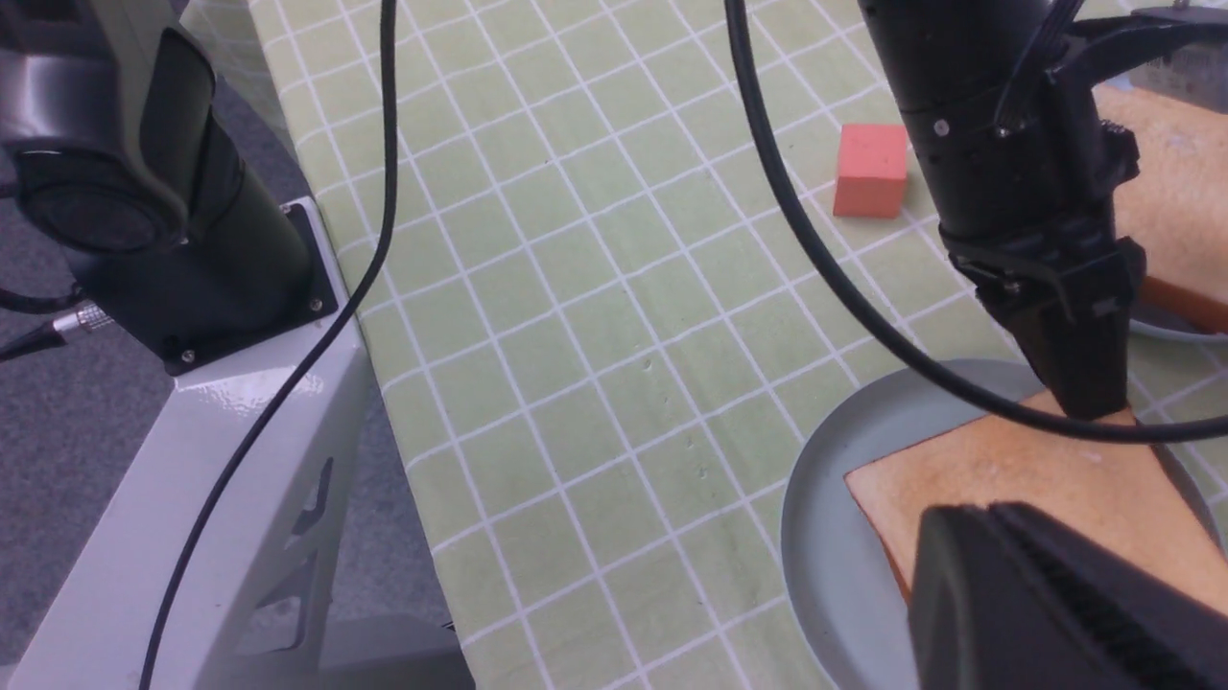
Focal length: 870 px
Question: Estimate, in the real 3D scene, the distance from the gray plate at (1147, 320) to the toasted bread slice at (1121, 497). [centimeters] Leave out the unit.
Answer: 12.1

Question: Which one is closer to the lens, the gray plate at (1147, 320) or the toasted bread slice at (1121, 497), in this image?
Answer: toasted bread slice

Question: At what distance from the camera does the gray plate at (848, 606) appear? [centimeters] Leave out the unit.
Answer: 39.7

